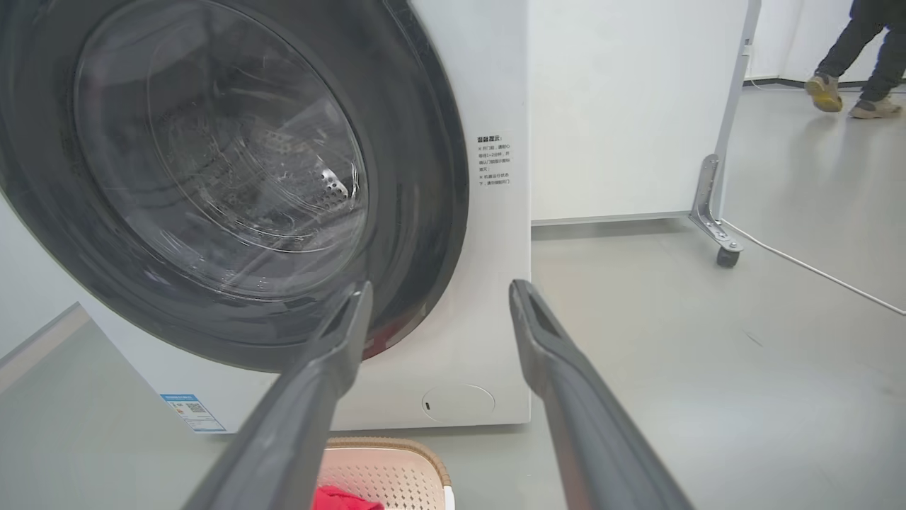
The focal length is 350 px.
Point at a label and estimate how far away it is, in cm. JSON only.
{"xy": [495, 149], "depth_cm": 33.3}
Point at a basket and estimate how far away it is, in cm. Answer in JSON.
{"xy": [385, 469], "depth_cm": 46.7}
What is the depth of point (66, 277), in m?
0.44
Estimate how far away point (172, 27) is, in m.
0.29
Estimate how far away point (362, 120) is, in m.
0.31
